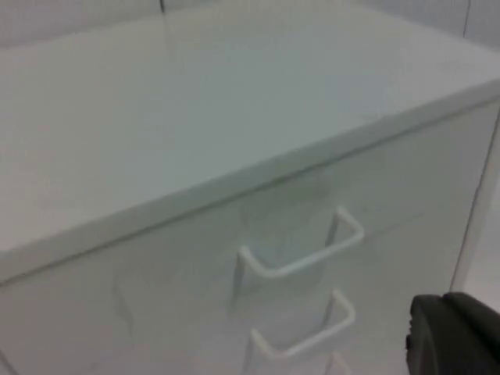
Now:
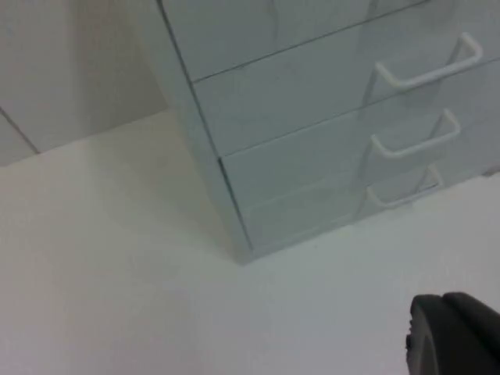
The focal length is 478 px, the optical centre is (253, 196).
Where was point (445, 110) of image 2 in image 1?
[325, 357]
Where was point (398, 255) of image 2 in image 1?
out of view
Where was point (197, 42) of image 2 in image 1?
[18, 359]
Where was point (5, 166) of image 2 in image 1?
out of view
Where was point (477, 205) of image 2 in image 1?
out of view
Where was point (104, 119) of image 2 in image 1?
out of view
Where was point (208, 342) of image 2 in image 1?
out of view
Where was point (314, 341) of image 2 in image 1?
out of view
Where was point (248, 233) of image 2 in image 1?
out of view
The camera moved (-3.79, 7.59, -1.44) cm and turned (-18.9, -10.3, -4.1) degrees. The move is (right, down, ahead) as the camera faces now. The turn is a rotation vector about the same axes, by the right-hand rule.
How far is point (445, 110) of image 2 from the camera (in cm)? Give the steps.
Same point in image 1: (325, 357)
Lens distortion: small
With the camera's turn undone = (325, 357) rotated by (18.9, 10.3, 4.1) degrees = (404, 204)
Shift in y = 204 − 110 = 94 px
Pixels from centre = 204 − 196 = 8 px
Depth = (focal length × move down − pixels from centre × move ahead) / shift = (478 × 7.59 − 8 × (-1.44)) / 94 = (3628.02 − (-11.52)) / 94 = 3639.54 / 94 = 38.7 cm
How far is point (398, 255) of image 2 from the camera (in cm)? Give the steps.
Same point in image 1: out of view, so can't triangulate
Estimated depth ≈ 48.0 cm
